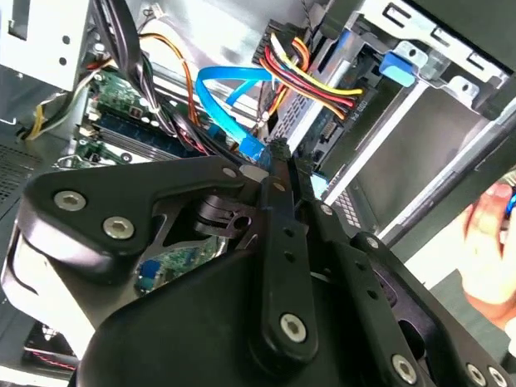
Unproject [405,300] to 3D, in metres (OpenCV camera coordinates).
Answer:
(0.046, 0.033, 0.101)

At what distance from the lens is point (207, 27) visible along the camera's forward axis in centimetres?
28.4

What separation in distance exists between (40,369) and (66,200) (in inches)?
12.90

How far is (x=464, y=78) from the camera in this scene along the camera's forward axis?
0.159 metres

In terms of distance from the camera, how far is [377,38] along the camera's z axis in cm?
15.6

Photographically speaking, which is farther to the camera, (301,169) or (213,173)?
(301,169)

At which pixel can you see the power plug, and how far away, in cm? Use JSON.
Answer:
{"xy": [280, 40], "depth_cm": 16.6}

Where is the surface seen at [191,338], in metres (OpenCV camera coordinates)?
(-0.012, 0.026, 0.060)

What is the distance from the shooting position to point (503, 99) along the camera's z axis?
0.511 feet

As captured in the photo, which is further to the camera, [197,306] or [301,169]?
[301,169]

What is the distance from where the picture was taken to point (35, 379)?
30.3 centimetres

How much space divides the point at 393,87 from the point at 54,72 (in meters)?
0.163

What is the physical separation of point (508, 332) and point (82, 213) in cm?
76.2

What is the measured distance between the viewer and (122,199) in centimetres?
7.8

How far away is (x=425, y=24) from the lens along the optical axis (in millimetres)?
135

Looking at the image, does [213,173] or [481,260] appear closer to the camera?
[213,173]

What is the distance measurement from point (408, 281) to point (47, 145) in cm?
34.2

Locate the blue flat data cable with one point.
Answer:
(211,105)

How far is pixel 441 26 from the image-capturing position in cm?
13.5
